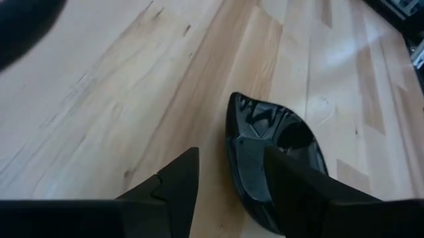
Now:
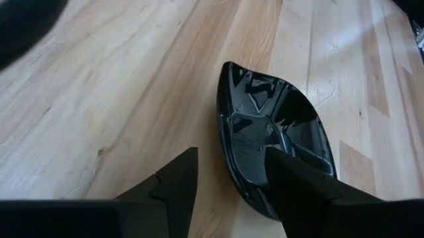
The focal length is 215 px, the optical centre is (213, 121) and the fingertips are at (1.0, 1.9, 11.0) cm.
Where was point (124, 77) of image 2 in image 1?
[144, 107]
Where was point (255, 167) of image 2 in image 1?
[259, 185]
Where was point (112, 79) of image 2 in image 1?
[135, 109]
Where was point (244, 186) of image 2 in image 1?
[250, 203]
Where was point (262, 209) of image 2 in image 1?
[265, 225]
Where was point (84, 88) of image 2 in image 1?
[112, 119]
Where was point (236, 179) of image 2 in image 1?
[242, 195]
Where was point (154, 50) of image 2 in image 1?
[169, 81]
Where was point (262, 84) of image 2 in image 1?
[265, 111]
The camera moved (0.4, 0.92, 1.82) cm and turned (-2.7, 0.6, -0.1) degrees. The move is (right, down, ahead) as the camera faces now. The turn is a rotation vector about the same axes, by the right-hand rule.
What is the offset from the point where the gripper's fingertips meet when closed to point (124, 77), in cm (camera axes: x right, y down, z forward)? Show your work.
In image 1: (144, 107)
Lens distortion: small
Without the rotation = (144, 107) rotated by (2.7, -0.6, 0.1) degrees = (141, 97)
Shift in y = 97 − 77 = 20 px
Pixels from centre = 97 − 121 = -24 px
Depth = (focal length × move down − pixels from centre × move ahead) ÷ shift = (215 × 0.92 − (-24) × 1.82) ÷ 20 = (197.8 − (-43.68)) ÷ 20 = 241.48 ÷ 20 = 12.1 cm
Right of the camera = (x − centre x) × depth ÷ focal length = (124 − 213) × 12.1 ÷ 215 = -5.0 cm
Down from the camera = (y − centre y) × depth ÷ focal length = (77 − 121) × 12.1 ÷ 215 = -2.5 cm
From the fingertips = (right, down, depth) − fingertips = (-5.0, -2.5, 12.1) − (1.0, 1.9, 11.0) = (-6.0, -4.4, 1.1) cm
If I closed now, would that point be between the fingertips? no
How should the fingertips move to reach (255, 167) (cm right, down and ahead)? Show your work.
In image 1: (259, 185)
Lens distortion: small
Without the rotation = (259, 185) rotated by (2.7, -0.6, 0.1) degrees = (256, 174)
Shift in y = 174 − 167 = 7 px, too small to triangulate
Estimated depth ≈ 12.2 cm
Right of the camera = (x − centre x) × depth ÷ focal length = (255 − 213) × 12.2 ÷ 215 = 2.4 cm
Down from the camera = (y − centre y) × depth ÷ focal length = (167 − 121) × 12.2 ÷ 215 = 2.6 cm
From the fingertips = (right, down, depth) − fingertips = (2.4, 2.6, 12.2) − (1.0, 1.9, 11.0) = (1.4, 0.7, 1.2) cm
If I closed now, would that point be between the fingertips? maybe
